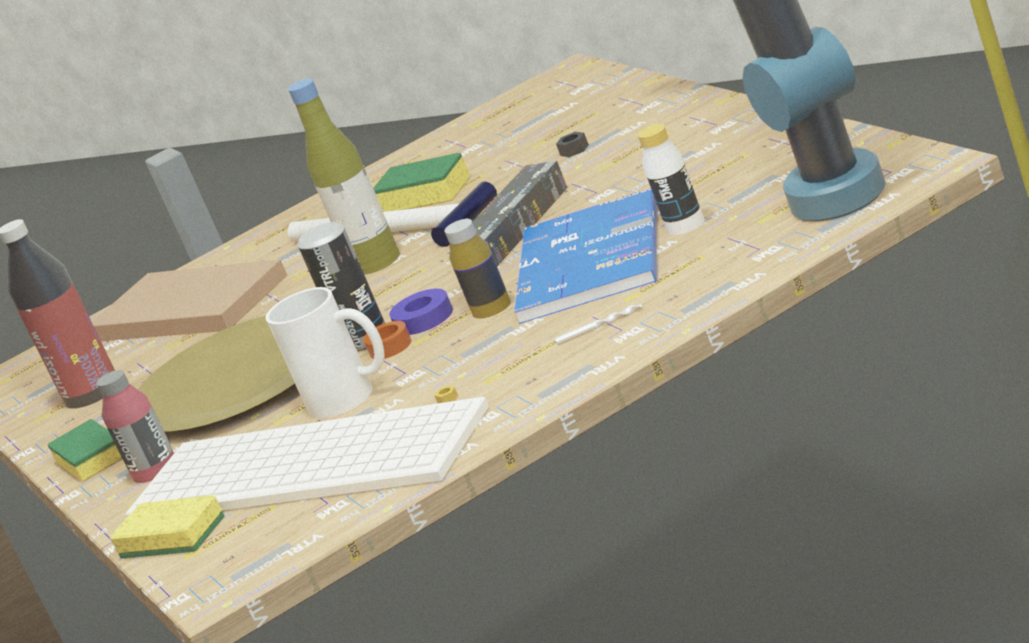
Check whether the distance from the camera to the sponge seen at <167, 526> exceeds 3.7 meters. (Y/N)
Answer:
N
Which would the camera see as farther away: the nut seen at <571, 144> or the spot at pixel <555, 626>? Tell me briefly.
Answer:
Farther: the spot at pixel <555, 626>
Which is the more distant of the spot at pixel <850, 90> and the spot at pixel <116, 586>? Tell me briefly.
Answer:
Farther: the spot at pixel <116, 586>
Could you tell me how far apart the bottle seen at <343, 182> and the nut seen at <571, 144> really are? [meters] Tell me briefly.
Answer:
Roughly 0.30 meters.
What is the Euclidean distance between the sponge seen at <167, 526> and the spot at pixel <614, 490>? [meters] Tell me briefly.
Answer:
Approximately 1.66 meters.
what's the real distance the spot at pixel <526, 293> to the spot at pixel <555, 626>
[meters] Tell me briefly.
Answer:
Best guess: 1.16 meters.
